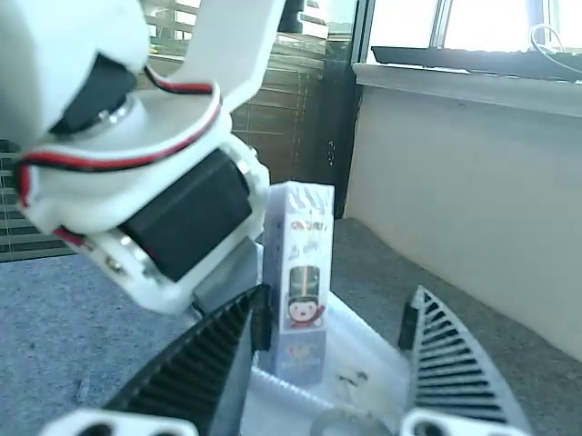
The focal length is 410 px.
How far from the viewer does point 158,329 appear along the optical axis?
0.400m

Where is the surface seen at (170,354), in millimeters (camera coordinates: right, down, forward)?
(-30, 31, 93)

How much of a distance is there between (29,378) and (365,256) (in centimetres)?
41.0

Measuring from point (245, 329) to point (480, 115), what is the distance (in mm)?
462

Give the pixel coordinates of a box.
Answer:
(299,282)

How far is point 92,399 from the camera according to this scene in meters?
0.318

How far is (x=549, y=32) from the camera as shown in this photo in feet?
2.497

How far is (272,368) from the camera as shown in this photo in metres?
0.132

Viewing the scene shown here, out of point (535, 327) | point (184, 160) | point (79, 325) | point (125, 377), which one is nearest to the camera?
point (184, 160)

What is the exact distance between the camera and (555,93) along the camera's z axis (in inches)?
15.15

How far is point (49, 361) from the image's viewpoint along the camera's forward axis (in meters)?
0.348

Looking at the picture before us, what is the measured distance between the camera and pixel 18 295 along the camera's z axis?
0.424 metres

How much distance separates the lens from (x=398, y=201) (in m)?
0.612

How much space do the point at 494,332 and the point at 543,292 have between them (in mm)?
68

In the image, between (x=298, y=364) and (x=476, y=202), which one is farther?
(x=476, y=202)

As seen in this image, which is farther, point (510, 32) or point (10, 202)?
point (510, 32)

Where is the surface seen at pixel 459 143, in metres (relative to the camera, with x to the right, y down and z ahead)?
(0.197, -0.094, 0.513)

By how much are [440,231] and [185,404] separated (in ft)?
1.693
